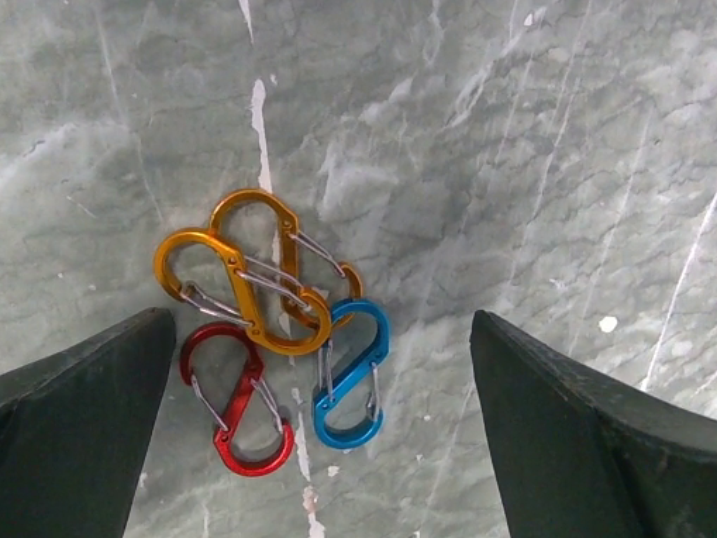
> If this image had been mistakenly mirrored left-to-right, on which side of the blue clip at (350, 376) would the red clip at (237, 397) appear, left or right?
right
> From the viewpoint of someone looking back toward the camera, is the blue clip at (350, 376) right of the red clip at (237, 397)?
no
